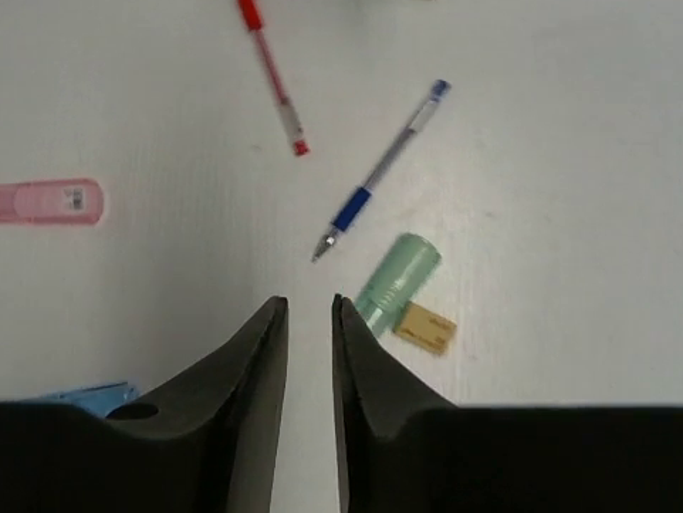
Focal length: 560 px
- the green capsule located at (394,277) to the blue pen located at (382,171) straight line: 3 inches.
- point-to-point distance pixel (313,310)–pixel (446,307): 3 inches.
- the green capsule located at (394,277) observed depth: 13 inches.
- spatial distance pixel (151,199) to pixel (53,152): 3 inches.
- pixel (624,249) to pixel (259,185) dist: 9 inches.
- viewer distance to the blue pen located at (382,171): 14 inches.
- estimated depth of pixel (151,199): 13 inches.
